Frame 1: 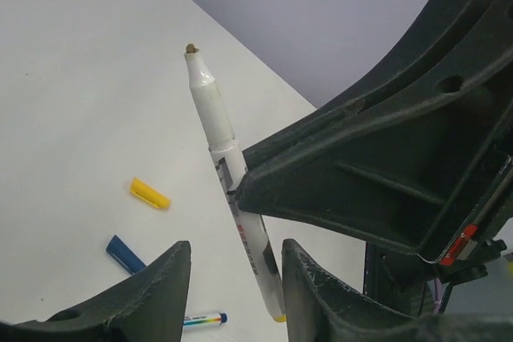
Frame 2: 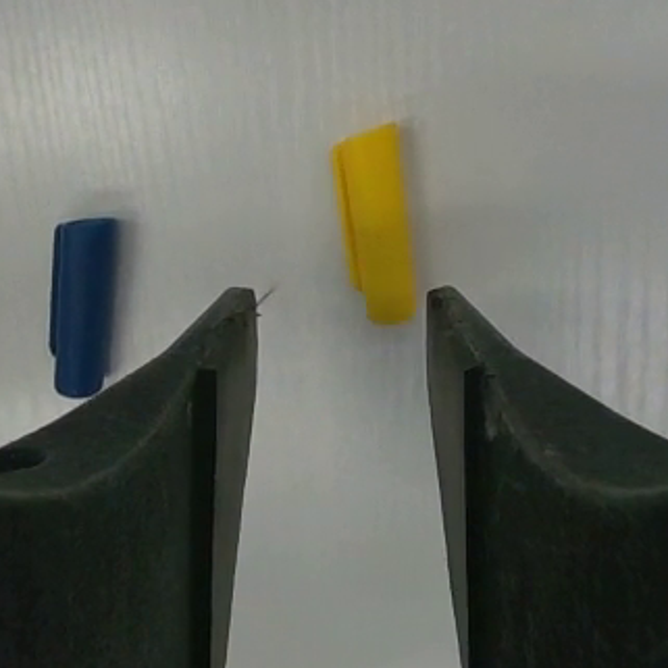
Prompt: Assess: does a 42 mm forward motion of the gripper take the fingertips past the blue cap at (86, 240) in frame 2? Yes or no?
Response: yes

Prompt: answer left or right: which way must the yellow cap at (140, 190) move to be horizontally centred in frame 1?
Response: right

